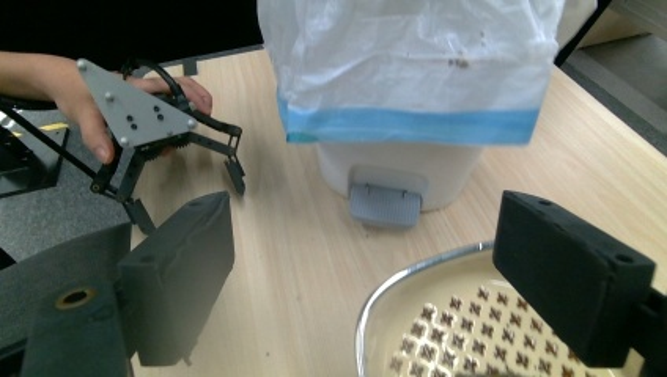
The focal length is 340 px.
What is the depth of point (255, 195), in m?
0.377
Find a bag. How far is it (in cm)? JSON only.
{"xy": [416, 71], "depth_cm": 18.7}
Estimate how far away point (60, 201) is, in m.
1.180
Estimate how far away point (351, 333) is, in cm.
28.9
